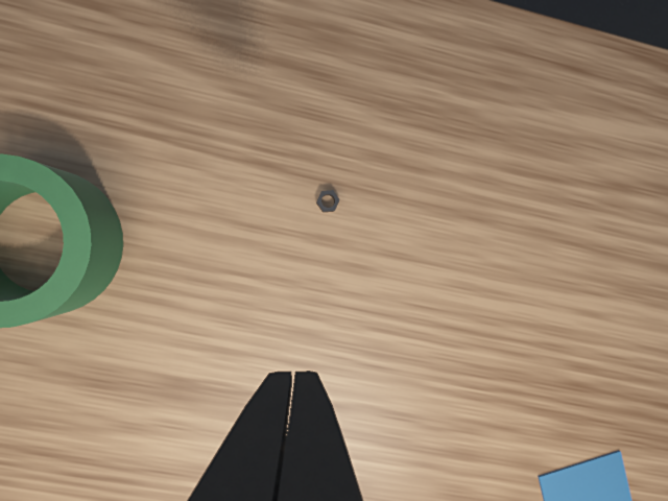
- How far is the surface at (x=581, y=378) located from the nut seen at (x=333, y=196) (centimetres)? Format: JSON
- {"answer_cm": 26.2}
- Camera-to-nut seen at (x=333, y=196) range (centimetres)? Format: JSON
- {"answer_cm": 30.8}
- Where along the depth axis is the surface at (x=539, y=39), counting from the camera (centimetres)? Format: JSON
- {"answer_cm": 33.2}
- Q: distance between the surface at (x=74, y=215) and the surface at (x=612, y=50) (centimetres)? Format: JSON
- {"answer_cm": 43.8}
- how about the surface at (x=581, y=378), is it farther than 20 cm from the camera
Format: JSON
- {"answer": true}
